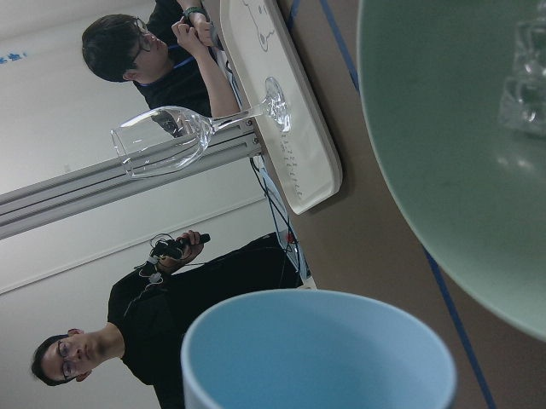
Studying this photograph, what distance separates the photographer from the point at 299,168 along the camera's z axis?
0.50m

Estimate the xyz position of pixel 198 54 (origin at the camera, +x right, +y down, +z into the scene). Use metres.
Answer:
(-0.242, -0.489, 1.276)

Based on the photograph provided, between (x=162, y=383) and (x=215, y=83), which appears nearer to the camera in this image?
(x=162, y=383)

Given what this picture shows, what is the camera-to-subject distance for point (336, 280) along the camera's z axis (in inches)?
20.97

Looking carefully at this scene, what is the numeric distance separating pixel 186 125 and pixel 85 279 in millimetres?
2280

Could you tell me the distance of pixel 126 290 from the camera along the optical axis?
1.63 m

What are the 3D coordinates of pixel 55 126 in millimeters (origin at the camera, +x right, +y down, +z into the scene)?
(-1385, -510, 2512)

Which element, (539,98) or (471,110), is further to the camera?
(471,110)

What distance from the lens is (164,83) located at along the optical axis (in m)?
1.41

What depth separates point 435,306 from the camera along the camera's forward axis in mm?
295

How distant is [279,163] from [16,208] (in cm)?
40.6

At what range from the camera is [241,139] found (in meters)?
0.66

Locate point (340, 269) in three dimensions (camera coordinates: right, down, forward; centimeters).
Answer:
(8.4, 7.9, 49.7)

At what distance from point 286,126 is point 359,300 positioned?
13.32 inches

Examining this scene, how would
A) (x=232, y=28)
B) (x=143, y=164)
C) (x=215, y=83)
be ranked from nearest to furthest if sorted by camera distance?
(x=143, y=164)
(x=232, y=28)
(x=215, y=83)

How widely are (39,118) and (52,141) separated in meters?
0.17

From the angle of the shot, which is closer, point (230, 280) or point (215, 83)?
point (215, 83)

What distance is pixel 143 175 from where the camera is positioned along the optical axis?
18.31 inches

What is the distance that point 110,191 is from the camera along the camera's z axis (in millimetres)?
625

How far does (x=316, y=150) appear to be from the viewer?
41.5 cm

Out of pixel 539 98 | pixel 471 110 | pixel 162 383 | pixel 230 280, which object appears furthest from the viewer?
pixel 230 280

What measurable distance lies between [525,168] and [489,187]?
0.01 m

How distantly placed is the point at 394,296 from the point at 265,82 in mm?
299
